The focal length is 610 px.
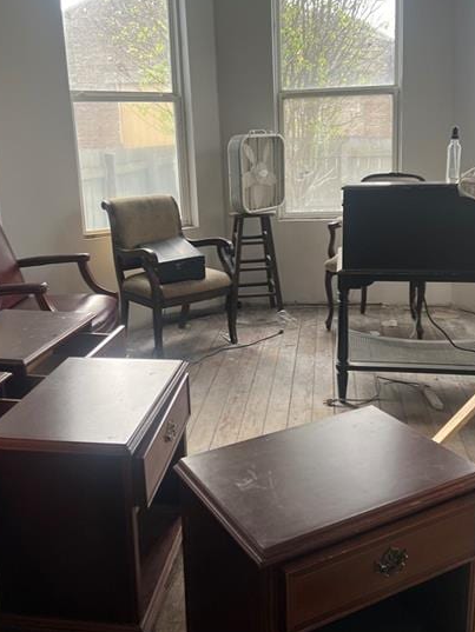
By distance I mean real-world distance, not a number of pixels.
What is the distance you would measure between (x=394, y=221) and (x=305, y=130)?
1929 millimetres

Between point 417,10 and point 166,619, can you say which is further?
point 417,10

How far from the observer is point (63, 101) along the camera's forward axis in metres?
3.56

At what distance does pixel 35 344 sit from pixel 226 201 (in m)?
2.59

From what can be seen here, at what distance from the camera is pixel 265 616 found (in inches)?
44.0

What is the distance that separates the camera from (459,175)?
9.25 feet

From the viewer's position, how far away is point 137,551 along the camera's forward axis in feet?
4.84

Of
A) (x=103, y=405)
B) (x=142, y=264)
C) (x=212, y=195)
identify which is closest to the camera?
(x=103, y=405)

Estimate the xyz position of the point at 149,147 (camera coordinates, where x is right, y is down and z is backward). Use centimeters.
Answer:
(-60, -115, -407)

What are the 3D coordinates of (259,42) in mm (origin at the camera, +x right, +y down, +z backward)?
(155, -1901, -4080)

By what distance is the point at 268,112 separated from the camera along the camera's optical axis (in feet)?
13.8

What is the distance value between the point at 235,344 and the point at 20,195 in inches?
61.0

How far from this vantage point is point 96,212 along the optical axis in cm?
391

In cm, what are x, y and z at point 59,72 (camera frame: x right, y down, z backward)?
(-106, -145, -352)

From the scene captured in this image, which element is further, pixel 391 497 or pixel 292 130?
pixel 292 130

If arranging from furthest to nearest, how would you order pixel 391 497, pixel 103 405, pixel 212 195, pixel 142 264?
pixel 212 195 → pixel 142 264 → pixel 103 405 → pixel 391 497

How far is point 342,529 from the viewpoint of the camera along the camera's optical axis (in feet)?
3.71

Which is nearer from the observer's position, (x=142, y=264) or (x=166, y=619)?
(x=166, y=619)

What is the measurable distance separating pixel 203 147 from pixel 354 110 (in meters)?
1.11

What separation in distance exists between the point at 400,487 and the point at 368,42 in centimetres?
369

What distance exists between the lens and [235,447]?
1.41m

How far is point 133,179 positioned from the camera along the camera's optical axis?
4026 millimetres

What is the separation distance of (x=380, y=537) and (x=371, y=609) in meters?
0.44
